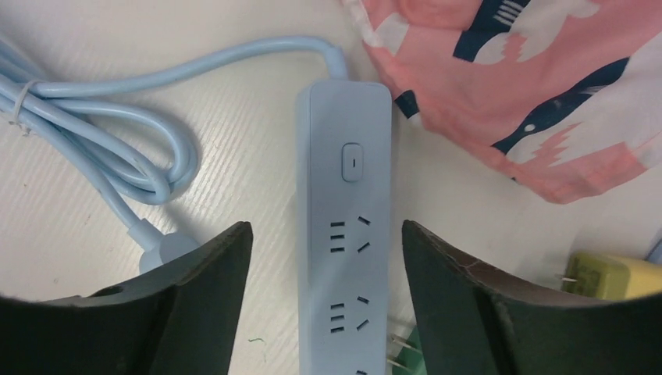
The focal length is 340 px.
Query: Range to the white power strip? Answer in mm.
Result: 160 millimetres.
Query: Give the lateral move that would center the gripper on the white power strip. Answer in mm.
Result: Right 8 millimetres.
